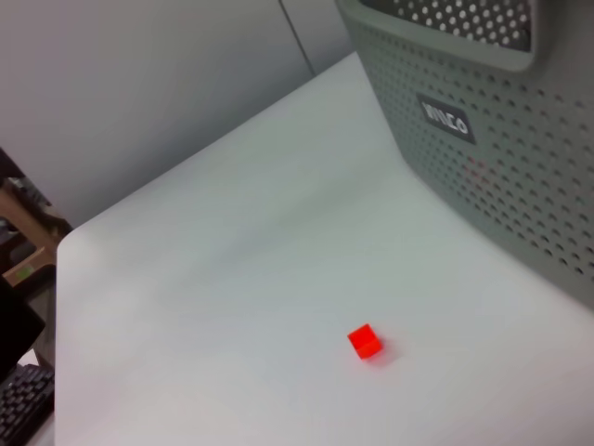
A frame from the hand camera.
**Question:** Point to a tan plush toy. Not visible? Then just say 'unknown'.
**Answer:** unknown

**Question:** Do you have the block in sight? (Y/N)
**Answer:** Y

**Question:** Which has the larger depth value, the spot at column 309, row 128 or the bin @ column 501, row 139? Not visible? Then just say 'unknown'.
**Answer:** the spot at column 309, row 128

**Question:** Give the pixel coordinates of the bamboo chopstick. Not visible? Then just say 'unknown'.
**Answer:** unknown

